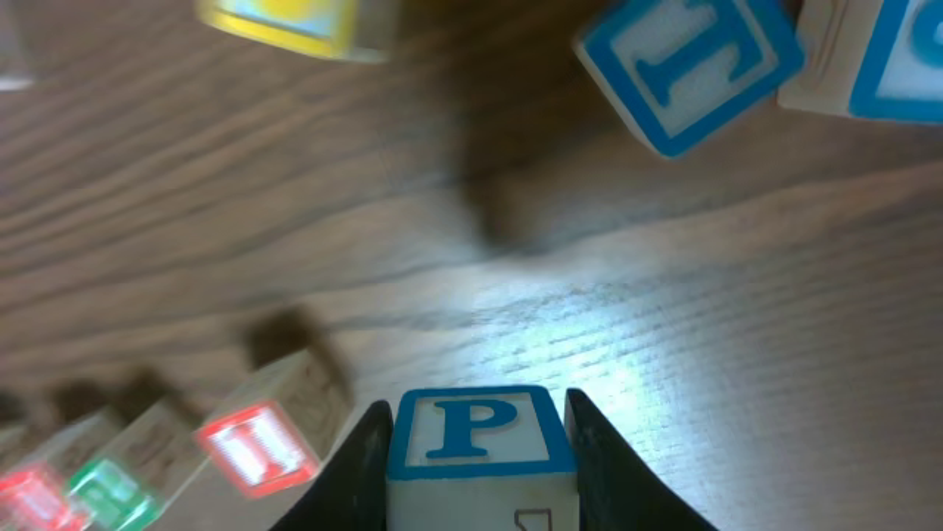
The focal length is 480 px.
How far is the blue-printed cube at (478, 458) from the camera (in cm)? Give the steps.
True span ~ 3.0 cm
Opposite edges: (389, 458), (573, 458)
Span in pixels = 573 - 389 = 184 px
Distance from the camera = focal length * true span / span in pixels = 480 * 3.0 / 184 = 7.8 cm
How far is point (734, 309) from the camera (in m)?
0.14
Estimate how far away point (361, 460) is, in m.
0.07
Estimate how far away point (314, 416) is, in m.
0.15
